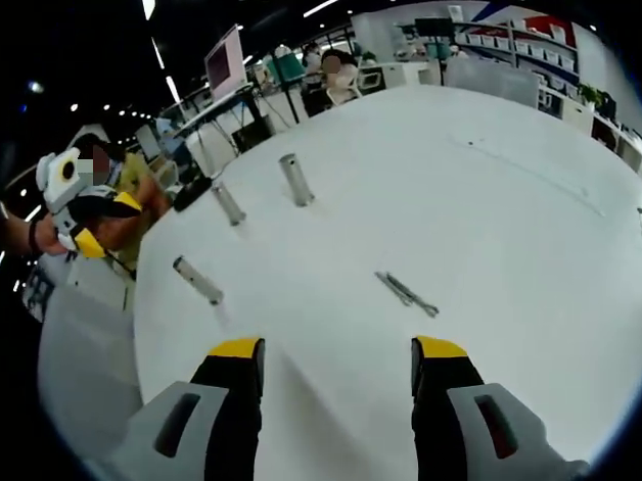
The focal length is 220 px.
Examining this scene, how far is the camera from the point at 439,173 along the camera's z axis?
0.774 ft

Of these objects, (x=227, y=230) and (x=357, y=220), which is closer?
(x=357, y=220)

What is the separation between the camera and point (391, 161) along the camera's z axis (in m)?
0.282

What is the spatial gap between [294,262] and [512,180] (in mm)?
289

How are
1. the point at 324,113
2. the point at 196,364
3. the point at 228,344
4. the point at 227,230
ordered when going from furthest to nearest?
the point at 324,113
the point at 227,230
the point at 196,364
the point at 228,344

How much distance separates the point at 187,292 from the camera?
226mm

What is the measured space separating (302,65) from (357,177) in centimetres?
173.4

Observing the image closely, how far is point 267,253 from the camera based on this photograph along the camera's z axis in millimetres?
227

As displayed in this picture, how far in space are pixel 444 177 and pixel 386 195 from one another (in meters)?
0.081

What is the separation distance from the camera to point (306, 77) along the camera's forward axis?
1.421m

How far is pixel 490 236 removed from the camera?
0.505 feet

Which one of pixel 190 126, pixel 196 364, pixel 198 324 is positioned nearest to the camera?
pixel 196 364

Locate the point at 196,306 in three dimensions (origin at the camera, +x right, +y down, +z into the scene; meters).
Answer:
(-0.140, 0.073, 0.206)

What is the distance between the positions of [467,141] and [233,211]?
0.386 metres

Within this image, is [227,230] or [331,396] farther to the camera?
[227,230]

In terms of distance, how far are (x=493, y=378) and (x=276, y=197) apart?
1.042ft

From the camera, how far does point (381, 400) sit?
10.4 cm

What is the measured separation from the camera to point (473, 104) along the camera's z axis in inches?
16.43

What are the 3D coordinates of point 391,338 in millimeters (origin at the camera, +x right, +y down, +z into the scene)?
(47, 67, 131)

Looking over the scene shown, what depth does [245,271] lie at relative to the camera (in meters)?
0.219

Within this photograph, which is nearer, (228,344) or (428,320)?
(228,344)

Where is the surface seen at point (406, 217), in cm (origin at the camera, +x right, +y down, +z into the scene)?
(8.4, -2.4, 20.2)

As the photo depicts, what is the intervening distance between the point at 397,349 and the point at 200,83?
19.061ft
